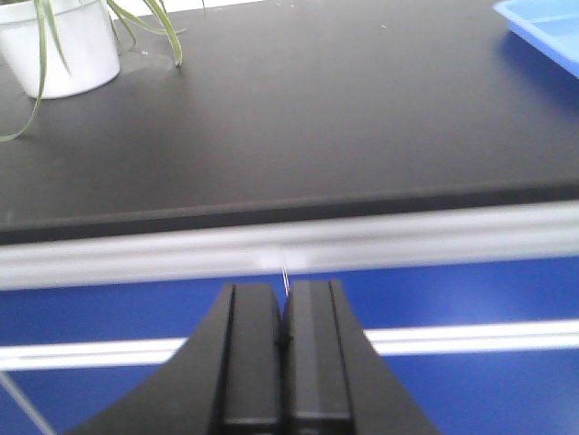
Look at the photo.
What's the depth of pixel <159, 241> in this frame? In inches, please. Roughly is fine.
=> 16 in.
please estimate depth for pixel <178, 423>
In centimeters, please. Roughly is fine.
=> 7 cm.
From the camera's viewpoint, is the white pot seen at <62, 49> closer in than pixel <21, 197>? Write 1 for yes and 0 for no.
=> 0
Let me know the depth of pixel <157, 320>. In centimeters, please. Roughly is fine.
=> 50 cm.
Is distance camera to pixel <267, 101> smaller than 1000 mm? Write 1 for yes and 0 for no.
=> 1
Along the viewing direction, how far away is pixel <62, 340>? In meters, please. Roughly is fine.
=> 0.53 m.
